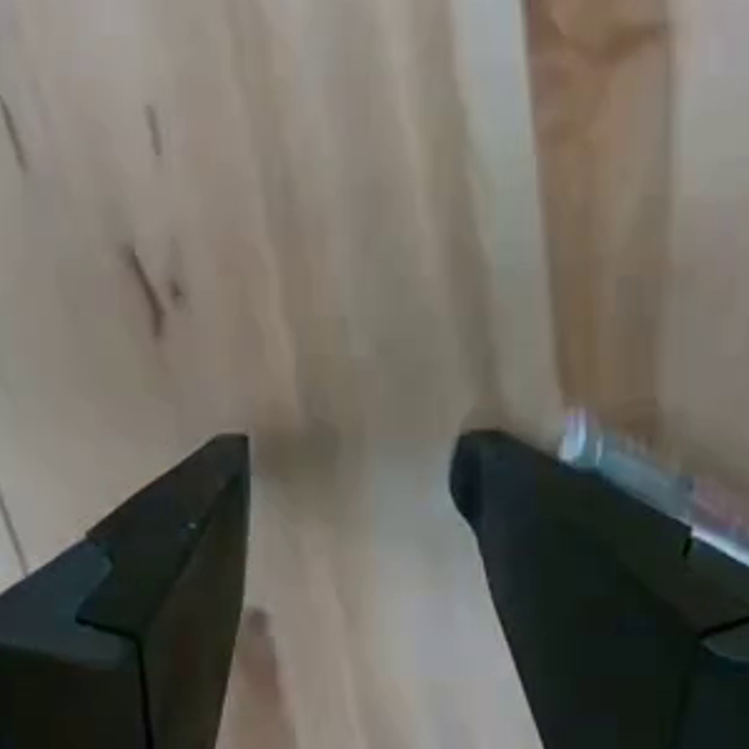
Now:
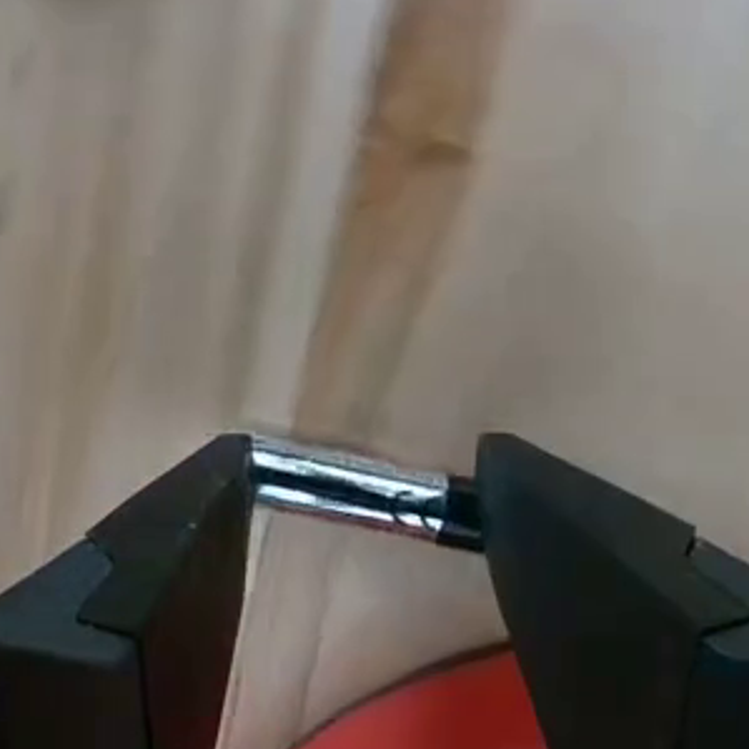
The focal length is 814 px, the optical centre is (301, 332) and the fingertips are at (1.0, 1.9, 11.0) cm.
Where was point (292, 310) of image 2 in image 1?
[519, 268]
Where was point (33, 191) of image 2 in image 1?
[204, 244]
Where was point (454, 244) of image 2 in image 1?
[682, 128]
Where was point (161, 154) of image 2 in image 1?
[318, 150]
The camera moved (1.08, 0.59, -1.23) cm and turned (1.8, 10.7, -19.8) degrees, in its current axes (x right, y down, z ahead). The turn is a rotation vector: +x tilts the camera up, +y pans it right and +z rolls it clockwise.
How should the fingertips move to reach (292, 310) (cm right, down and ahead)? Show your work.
In image 1: (519, 268)
Lens distortion: small
Corrected for the turn = (519, 268) rotated by (-1.8, -10.7, 19.8) degrees = (369, 344)
Disparity in x = 369 − 292 = 77 px
Pixels from centre = 369 − 301 = 68 px
Depth = (focal length × move right − pixels from centre × move ahead) ÷ disparity = (814 × 1.08 − 68 × (-1.23)) ÷ 77 = (879.12 − (-83.64)) ÷ 77 = 962.76 ÷ 77 = 12.5 cm
Right of the camera = (x − centre x) × depth ÷ focal length = (292 − 301) × 12.5 ÷ 814 = -0.1 cm
Down from the camera = (y − centre y) × depth ÷ focal length = (310 − 332) × 12.5 ÷ 814 = -0.3 cm
From the fingertips = (right, down, depth) − fingertips = (-0.1, -0.3, 12.5) − (1.0, 1.9, 11.0) = (-1.1, -2.2, 1.5) cm
Is that point where the fingertips would close? no
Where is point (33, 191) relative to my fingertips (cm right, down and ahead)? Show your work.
In image 1: (204, 244)
Lens distortion: small
Corrected for the turn = (204, 244) rotated by (-1.8, -10.7, 19.8) degrees = (81, 211)
Disparity in x = 81 − 33 = 48 px
Pixels from centre = 81 − 301 = -220 px
Depth = (focal length × move right − pixels from centre × move ahead) ÷ disparity = (814 × 1.08 − (-220) × (-1.23)) ÷ 48 = (879.12 − 270.6) ÷ 48 = 608.52 ÷ 48 = 12.7 cm
Right of the camera = (x − centre x) × depth ÷ focal length = (33 − 301) × 12.7 ÷ 814 = -4.2 cm
Down from the camera = (y − centre y) × depth ÷ focal length = (191 − 332) × 12.7 ÷ 814 = -2.2 cm
From the fingertips = (right, down, depth) − fingertips = (-4.2, -2.2, 12.7) − (1.0, 1.9, 11.0) = (-5.2, -4.1, 1.7) cm
Is that point where the fingertips would close? no
